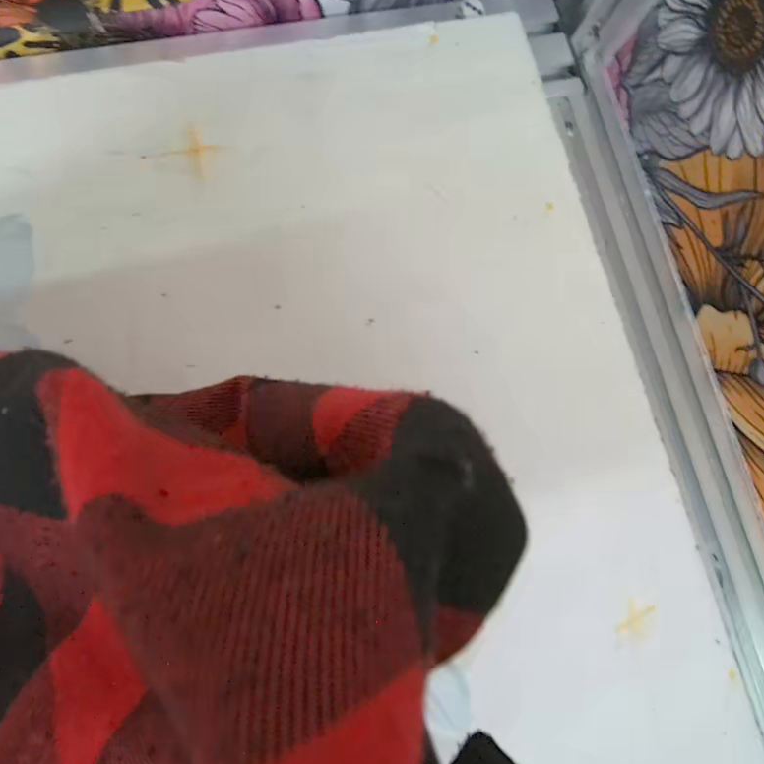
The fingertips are 0.212 metres off the table.
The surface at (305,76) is 0.000 metres above the table.
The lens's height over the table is 0.315 metres.
